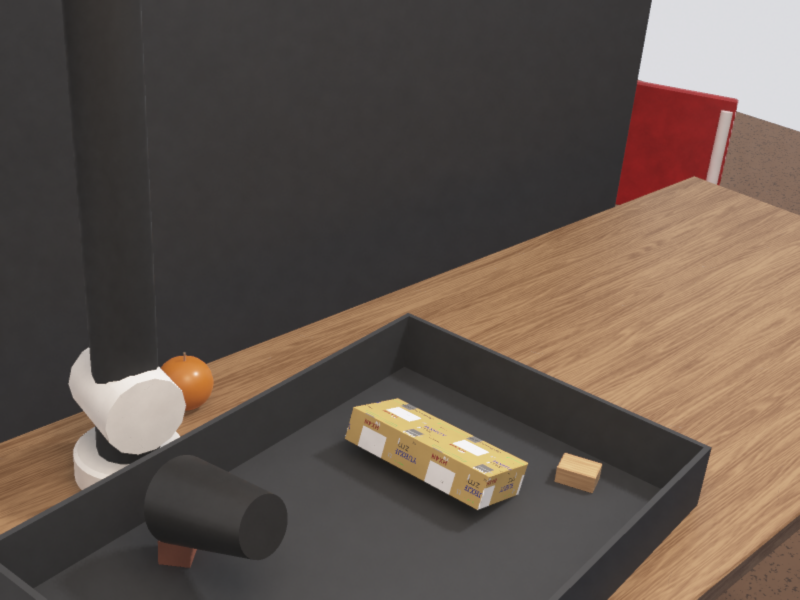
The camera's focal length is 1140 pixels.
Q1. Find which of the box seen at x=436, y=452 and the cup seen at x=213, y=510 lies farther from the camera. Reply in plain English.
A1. The box, by depth.

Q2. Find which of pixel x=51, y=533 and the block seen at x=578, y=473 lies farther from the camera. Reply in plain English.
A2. The block seen at x=578, y=473, by depth.

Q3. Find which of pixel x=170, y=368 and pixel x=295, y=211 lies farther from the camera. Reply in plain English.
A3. Pixel x=295, y=211, by depth.

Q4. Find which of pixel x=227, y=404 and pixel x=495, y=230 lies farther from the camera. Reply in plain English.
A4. Pixel x=495, y=230, by depth.

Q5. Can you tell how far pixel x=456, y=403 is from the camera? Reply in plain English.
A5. Depth: 1.35 metres.

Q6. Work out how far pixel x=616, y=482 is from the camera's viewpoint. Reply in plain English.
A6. Its depth is about 1.24 metres.

